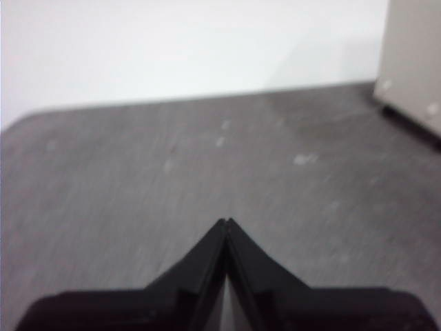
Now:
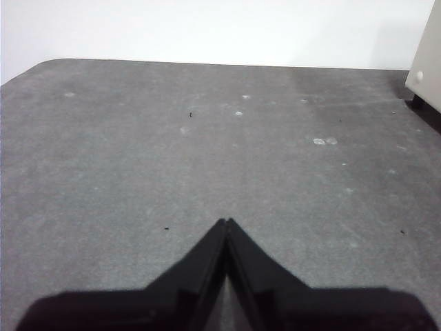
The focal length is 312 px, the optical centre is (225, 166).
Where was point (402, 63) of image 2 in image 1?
[367, 75]
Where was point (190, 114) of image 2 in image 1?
[173, 149]
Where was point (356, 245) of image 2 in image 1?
[348, 257]
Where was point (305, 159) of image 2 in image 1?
[289, 178]
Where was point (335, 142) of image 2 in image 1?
[316, 158]
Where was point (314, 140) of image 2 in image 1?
[296, 159]
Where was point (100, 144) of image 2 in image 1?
[86, 189]
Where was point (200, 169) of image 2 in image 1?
[187, 202]
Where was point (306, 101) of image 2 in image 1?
[283, 122]
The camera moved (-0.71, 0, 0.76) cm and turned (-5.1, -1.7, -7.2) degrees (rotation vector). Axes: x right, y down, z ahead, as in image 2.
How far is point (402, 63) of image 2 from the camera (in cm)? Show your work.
Same point in image 1: (367, 75)
Lens distortion: small
With the camera's turn undone = (367, 75) rotated by (5.1, 1.7, 7.2) degrees = (395, 63)
Parallax in x = 395 - 402 = -7 px, too small to triangulate
Estimated depth ≈ 73.2 cm
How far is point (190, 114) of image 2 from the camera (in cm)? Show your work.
Same point in image 1: (173, 149)
Lens distortion: small
With the camera's turn undone = (173, 149) rotated by (5.1, 1.7, 7.2) degrees = (186, 115)
Parallax in x = 186 - 190 = -4 px, too small to triangulate
Estimated depth ≈ 49.0 cm
